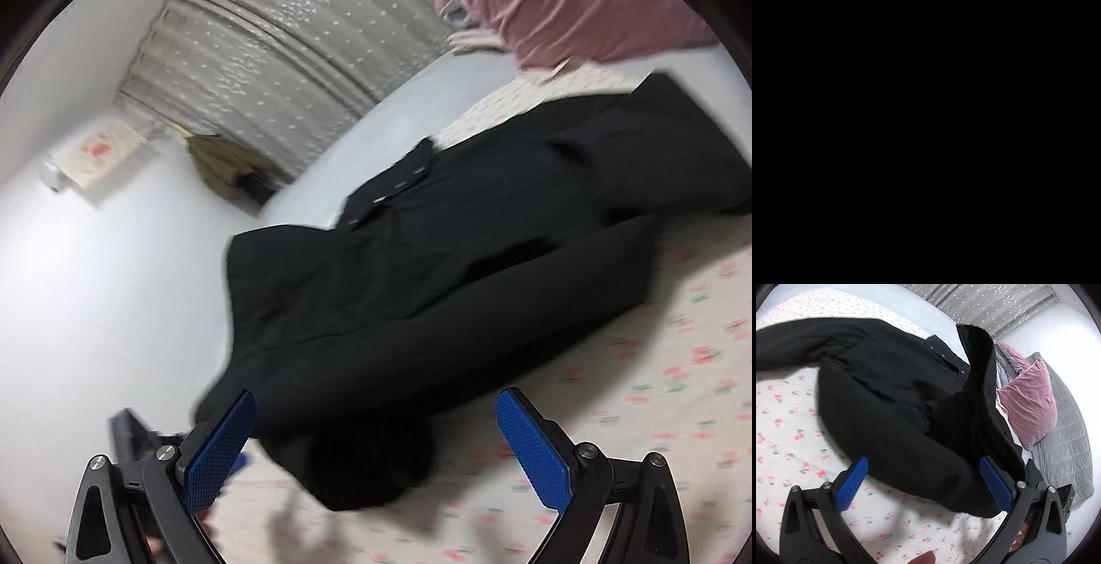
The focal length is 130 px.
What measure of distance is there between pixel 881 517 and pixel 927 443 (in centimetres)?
13.2

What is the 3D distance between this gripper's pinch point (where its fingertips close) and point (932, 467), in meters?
0.02

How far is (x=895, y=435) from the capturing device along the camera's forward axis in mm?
124

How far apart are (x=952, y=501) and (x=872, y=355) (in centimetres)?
25.8

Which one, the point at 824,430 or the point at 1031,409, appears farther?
the point at 1031,409

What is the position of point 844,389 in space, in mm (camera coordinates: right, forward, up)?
(-84, 125, 36)

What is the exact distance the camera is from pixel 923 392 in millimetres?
256

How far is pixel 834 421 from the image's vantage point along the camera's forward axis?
5.01 inches

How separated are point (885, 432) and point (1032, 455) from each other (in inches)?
46.34

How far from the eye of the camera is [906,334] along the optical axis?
11.61 inches

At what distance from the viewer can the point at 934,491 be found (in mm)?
128

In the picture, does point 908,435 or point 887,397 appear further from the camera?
point 887,397

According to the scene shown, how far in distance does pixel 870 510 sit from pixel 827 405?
147mm

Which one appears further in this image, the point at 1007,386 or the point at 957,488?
the point at 1007,386

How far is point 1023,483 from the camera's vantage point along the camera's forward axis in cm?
6.3

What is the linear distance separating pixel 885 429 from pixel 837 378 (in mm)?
86

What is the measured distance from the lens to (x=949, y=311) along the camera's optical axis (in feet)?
5.27

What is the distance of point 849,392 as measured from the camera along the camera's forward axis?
0.12 metres

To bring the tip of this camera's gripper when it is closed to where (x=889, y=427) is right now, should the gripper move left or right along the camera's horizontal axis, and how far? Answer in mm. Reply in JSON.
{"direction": "left", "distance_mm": 30}

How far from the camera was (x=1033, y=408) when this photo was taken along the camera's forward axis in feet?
1.70

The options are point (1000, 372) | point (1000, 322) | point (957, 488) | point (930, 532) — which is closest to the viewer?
point (957, 488)

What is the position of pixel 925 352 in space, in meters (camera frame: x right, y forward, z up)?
(0.011, 0.323, 0.185)

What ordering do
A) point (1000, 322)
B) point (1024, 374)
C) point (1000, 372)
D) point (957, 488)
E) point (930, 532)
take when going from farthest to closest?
point (1000, 322), point (1000, 372), point (1024, 374), point (930, 532), point (957, 488)

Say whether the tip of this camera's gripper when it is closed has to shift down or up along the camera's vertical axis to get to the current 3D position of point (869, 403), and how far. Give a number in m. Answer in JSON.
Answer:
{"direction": "up", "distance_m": 0.054}

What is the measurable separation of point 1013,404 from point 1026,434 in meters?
0.21

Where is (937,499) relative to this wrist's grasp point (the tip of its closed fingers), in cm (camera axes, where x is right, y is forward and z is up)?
(1.8, 0.4, -5.4)

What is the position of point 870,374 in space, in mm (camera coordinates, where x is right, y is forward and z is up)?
(-81, 194, 76)
